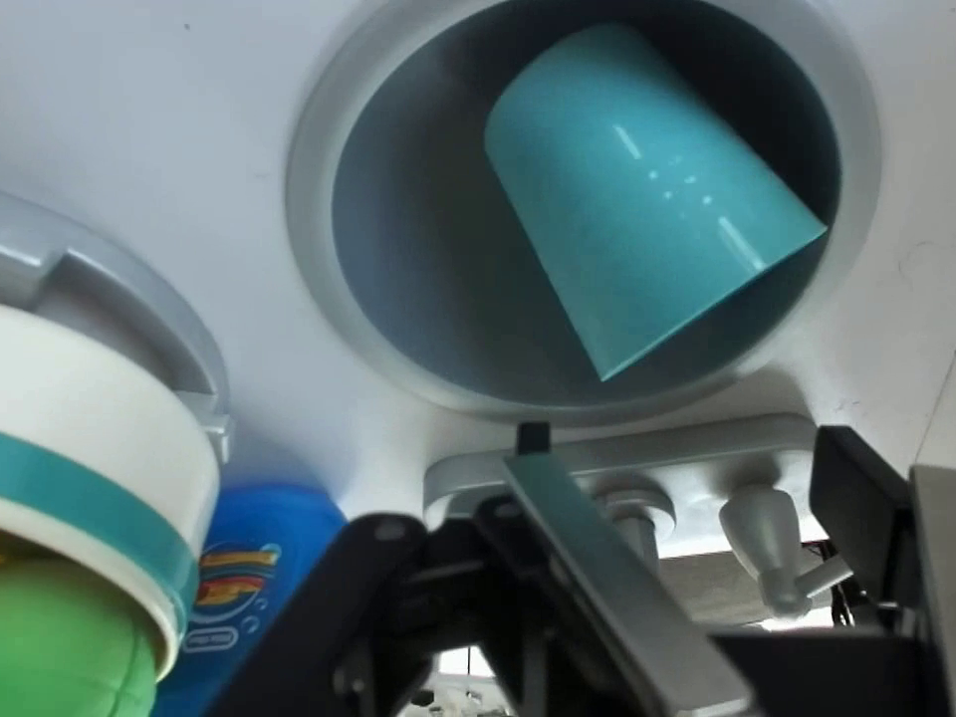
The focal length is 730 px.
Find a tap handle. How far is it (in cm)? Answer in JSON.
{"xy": [758, 527], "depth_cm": 26.8}
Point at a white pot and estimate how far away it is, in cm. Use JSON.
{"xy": [41, 398], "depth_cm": 16.9}
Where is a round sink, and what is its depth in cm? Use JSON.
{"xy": [312, 199], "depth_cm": 19.4}
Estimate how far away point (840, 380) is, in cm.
26.4
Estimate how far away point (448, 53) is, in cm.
17.5
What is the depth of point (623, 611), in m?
0.086
